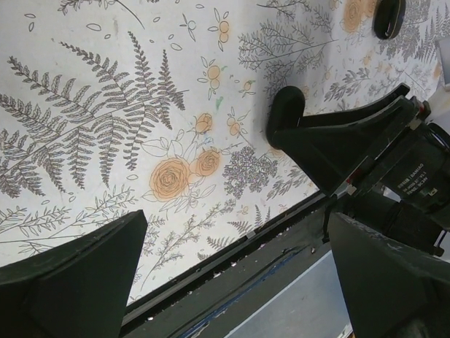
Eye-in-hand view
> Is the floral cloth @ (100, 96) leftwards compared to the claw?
yes
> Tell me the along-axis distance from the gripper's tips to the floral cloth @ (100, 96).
The floral cloth @ (100, 96) is 9.6 cm ahead.
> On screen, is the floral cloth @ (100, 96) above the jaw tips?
Yes.
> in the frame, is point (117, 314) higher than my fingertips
No.
